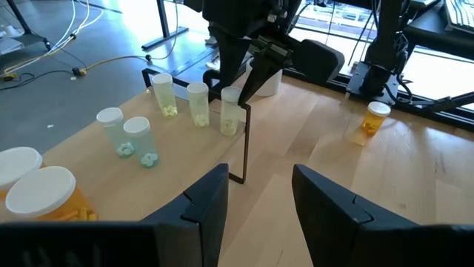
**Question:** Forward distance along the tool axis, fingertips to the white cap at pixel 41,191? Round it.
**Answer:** 7 cm

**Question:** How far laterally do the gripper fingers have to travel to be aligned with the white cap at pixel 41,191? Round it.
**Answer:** 17 cm left

